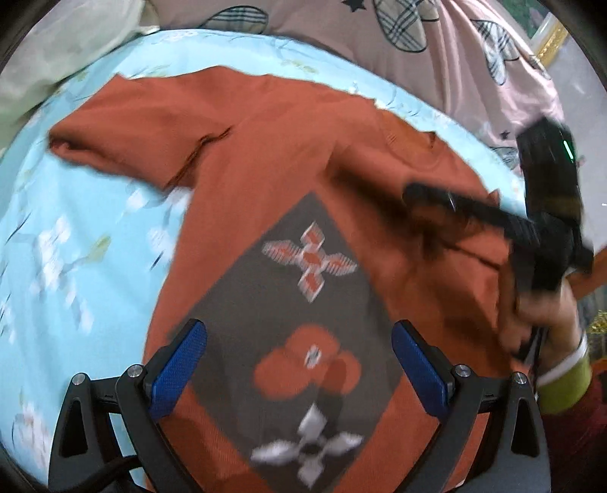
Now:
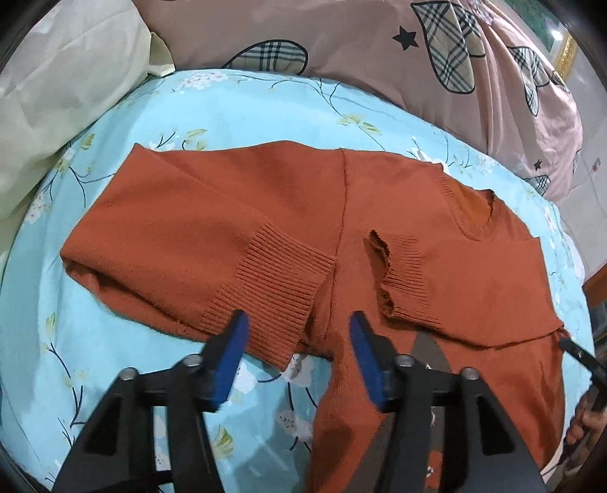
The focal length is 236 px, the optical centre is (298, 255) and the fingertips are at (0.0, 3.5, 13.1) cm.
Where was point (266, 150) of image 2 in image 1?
[204, 73]
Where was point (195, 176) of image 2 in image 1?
[152, 89]
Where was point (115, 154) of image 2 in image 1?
[100, 82]
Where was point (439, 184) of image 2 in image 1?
[369, 112]
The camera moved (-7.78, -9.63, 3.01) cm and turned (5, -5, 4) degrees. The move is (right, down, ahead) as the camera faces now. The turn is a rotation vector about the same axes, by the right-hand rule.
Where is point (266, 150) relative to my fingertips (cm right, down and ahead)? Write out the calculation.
Match in image 1: (204, 73)
Lens distortion: too large to triangulate
Estimated depth ~ 20.5 cm
Right of the camera ~ -3.1 cm
Down from the camera ~ -9.9 cm
Offset = (right, down, depth) - fingertips = (-3.1, -9.9, 20.5) - (0.0, 3.5, 13.1) = (-3.1, -13.4, 7.4) cm
Between the fingers? no
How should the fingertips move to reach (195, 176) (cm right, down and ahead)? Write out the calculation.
Match in image 1: (152, 89)
Lens distortion: too large to triangulate
Estimated depth ~ 17.8 cm
Right of the camera ~ -8.7 cm
Down from the camera ~ -6.7 cm
Offset = (right, down, depth) - fingertips = (-8.7, -6.7, 17.8) - (0.0, 3.5, 13.1) = (-8.7, -10.2, 4.7) cm
Between the fingers? no
